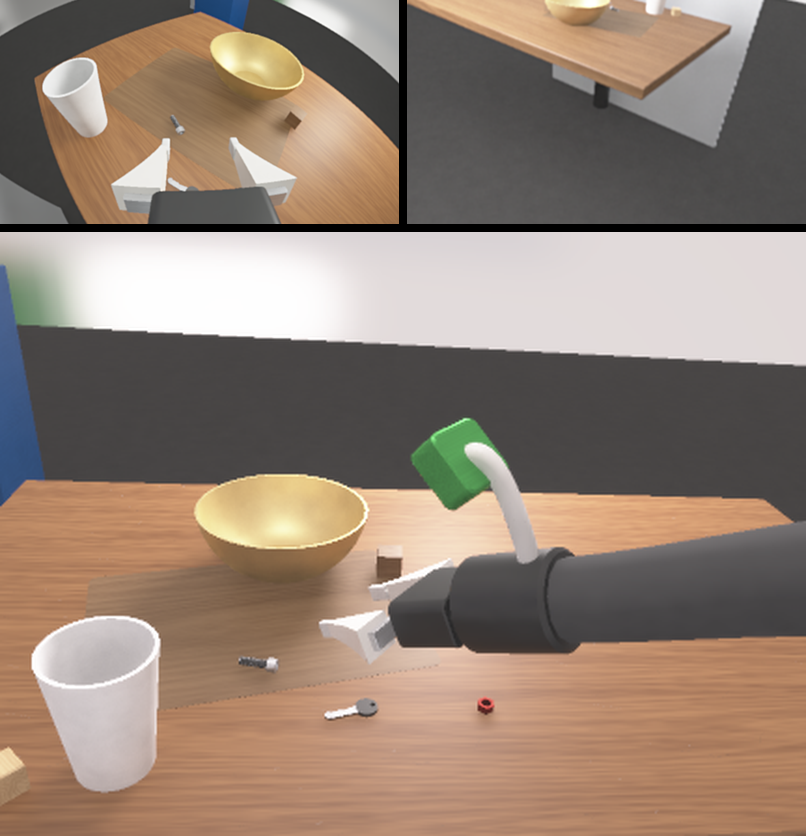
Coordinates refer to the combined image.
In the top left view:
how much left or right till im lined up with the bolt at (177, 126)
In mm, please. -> Just about 23 millimeters to the left.
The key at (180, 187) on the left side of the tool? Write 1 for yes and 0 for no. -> 1
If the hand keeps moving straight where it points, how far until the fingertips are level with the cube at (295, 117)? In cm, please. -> Close to 10.8 centimeters.
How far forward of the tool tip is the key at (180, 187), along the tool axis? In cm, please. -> 2.5 centimeters from the fingertips.
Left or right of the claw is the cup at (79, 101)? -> Should be left.
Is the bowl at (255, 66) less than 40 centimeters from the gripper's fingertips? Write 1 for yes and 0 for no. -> 1
